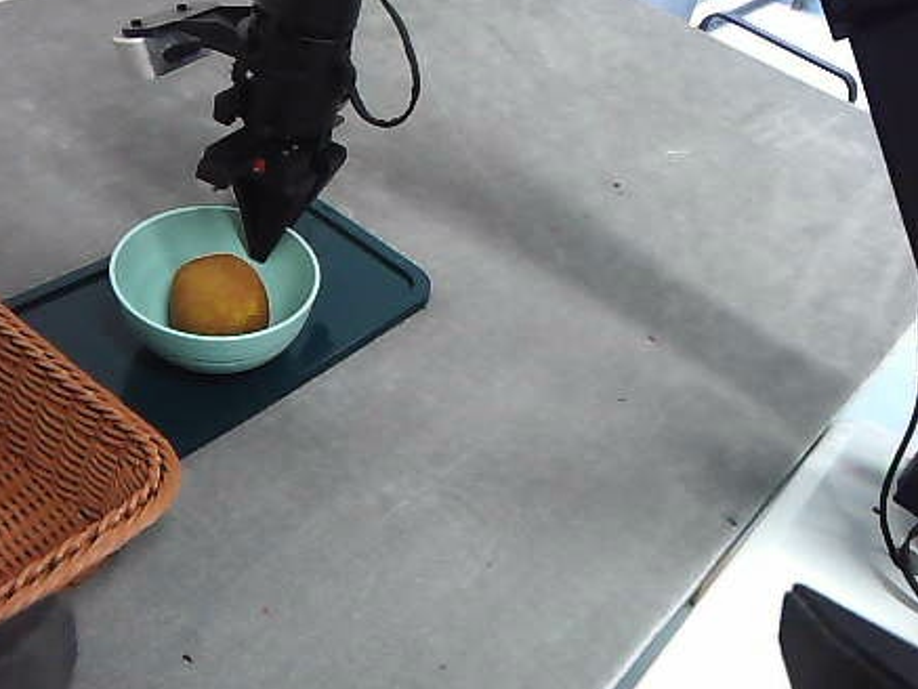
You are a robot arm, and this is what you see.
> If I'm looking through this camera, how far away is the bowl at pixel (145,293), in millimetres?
593 millimetres.
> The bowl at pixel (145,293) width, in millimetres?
123 millimetres.
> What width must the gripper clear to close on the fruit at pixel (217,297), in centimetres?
5.7 centimetres.
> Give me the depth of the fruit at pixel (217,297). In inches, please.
22.2 inches.
